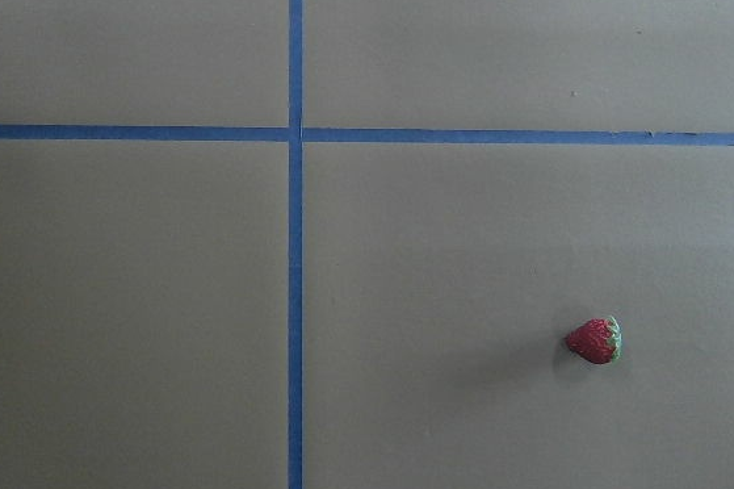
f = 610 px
[request] how wide the strawberry is in centimetres?
[reply] 3.7 cm.
[request] what is distance of the strawberry to the camera
I need it in centimetres.
[reply] 41.9 cm.
